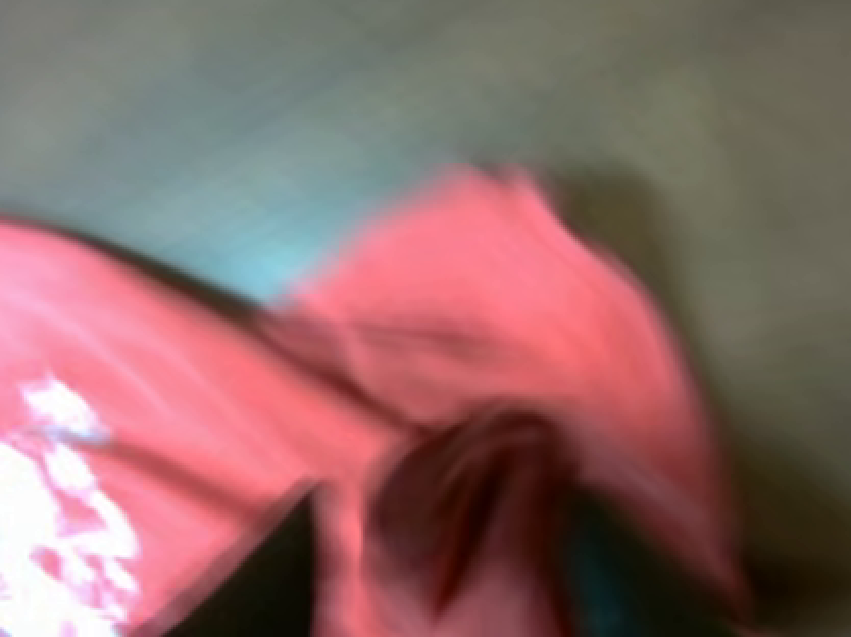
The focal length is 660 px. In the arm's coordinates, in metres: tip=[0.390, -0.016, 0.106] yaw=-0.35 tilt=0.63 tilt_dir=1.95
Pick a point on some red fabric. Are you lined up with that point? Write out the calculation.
Red fabric: at (76, 429)
Going straight down, the gripper lands at: (631, 396)
Offset right in the picture ≈ -0.279 m
Offset up in the picture ≈ -0.041 m
Picture right, in the arm's axes = (cos(yaw), sin(yaw)) = (cos(-0.35), sin(-0.35)) = (0.939, -0.343)
Picture up, in the arm's axes = (-sin(yaw), cos(yaw)) = (0.343, 0.939)
Move = offset right × picture right + offset up × picture up = -0.279 × (0.939, -0.343) + (-0.041) × (0.343, 0.939) = (-0.276, 0.057) m
Target = tip + move = (0.390, -0.016) + (-0.276, 0.057) = (0.114, 0.041) m
Distance to move = √((-0.276)² + 0.057²) = 0.282 m
Lined up (within 0.02 m)? 0.282 ≥ 0.02, so no
